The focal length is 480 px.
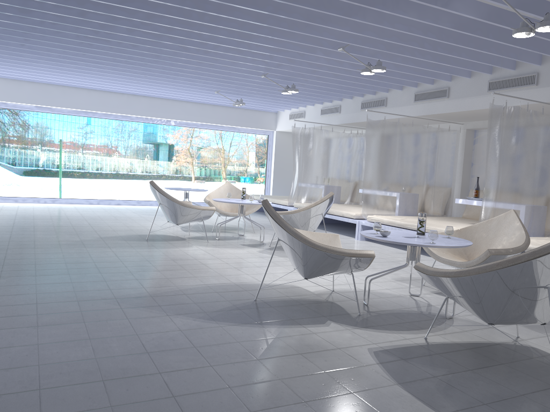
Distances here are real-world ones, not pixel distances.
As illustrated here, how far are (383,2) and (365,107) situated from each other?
4651 mm

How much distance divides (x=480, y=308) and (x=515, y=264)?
0.33m

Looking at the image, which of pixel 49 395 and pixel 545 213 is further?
pixel 545 213

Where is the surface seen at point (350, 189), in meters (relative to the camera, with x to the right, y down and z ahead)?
(1.56, -0.34, 9.87)

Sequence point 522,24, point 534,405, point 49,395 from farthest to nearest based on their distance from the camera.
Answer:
point 522,24 > point 534,405 > point 49,395

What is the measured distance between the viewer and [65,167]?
37.9 ft

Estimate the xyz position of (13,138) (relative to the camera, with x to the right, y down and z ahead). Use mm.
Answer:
(-6047, -1557, 10999)

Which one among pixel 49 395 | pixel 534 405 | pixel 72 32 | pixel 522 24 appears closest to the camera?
pixel 49 395

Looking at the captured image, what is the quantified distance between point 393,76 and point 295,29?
2.49 metres

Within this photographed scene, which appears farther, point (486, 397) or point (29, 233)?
point (29, 233)

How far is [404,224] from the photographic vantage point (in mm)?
6423

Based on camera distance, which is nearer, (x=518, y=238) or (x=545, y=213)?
(x=518, y=238)

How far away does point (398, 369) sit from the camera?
2424mm

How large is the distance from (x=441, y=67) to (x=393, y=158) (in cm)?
157

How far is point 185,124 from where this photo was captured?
1113 cm

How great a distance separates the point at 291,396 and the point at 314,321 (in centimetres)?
109

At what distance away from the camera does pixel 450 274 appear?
2535 millimetres

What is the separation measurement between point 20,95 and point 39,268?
668cm

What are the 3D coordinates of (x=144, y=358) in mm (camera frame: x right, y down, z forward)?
(-648, 757, 2359)

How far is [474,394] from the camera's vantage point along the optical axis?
219 centimetres

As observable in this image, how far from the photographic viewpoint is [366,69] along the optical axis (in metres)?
5.77

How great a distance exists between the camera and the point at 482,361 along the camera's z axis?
102 inches

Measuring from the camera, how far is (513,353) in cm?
276
